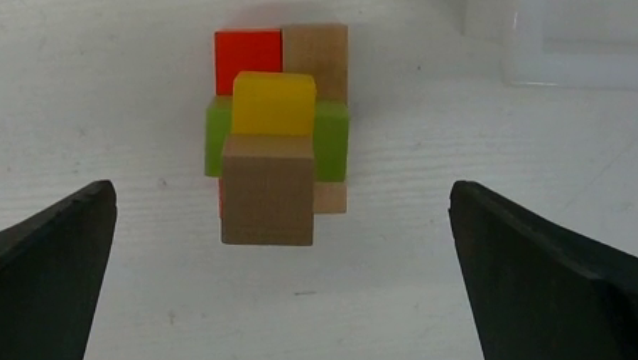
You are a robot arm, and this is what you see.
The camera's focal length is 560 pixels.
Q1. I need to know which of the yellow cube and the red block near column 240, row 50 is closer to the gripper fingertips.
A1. the yellow cube

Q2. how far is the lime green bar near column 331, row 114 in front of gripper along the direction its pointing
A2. around 4.4cm

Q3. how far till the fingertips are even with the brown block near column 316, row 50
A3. around 7.4cm

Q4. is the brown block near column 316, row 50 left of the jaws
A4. no

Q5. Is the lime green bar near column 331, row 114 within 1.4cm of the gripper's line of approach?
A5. no

